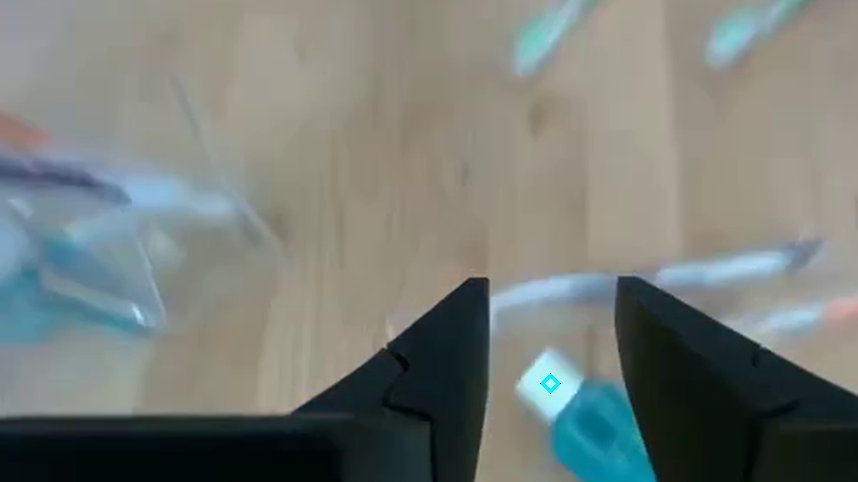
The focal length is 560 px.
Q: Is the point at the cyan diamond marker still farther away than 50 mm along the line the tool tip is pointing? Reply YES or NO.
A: YES
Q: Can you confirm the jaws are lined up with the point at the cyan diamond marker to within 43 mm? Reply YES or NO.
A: NO
